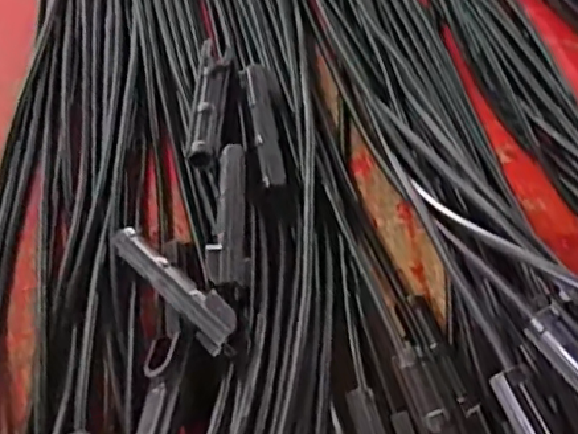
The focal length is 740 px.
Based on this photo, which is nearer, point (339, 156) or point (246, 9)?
point (339, 156)

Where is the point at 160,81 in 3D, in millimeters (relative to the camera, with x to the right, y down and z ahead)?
(-129, -136, 744)

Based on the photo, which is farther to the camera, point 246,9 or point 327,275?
point 246,9

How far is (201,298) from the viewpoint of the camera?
1.845 feet

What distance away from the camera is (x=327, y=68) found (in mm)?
762

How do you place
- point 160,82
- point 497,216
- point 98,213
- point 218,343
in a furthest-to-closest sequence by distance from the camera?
point 160,82
point 98,213
point 497,216
point 218,343

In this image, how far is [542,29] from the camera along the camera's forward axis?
814 millimetres

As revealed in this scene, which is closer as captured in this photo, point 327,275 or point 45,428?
point 45,428

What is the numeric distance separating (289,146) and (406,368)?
25.4 cm

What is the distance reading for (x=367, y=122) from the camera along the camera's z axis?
0.714 meters

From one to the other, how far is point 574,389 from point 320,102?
1.228 feet

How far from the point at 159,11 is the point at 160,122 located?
15.5 centimetres

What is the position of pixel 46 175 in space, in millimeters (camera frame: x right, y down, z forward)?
(-223, -38, 679)

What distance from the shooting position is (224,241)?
59.7cm

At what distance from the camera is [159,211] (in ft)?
2.208

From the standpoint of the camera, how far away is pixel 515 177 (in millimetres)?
717

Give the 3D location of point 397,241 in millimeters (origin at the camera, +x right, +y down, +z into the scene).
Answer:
(98, 22, 674)

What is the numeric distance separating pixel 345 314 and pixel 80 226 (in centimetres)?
24.7

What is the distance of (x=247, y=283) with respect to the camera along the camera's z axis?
22.97 inches

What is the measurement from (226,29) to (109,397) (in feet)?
1.350

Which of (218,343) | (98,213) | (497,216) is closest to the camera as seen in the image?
(218,343)

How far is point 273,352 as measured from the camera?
21.89 inches

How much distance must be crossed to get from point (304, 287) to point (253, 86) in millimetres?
221
